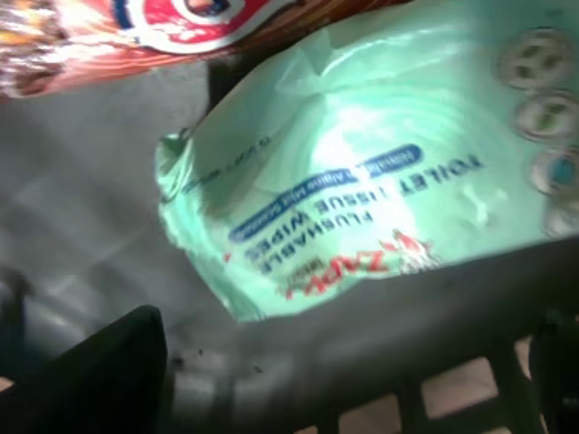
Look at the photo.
- Considering only horizontal position, should the mint-green packet at column 462, row 129 be moved right or left to be centred in the frame?
A: left B: right
- A: left
- Would the fingertips stop short of the mint-green packet at column 462, row 129 with the gripper advancing 1 cm?
A: No B: Yes
- B: Yes
